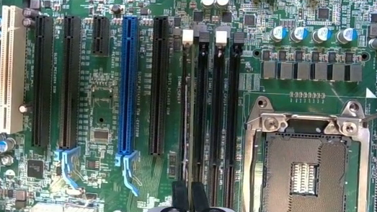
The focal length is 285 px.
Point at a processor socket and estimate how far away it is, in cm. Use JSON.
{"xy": [306, 178], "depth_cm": 18.1}
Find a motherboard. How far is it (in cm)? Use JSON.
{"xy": [101, 101], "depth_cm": 19.7}
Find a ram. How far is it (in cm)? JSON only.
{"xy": [187, 116], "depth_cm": 18.8}
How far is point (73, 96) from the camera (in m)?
0.20
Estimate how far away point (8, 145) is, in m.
0.20
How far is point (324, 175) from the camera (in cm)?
17.9
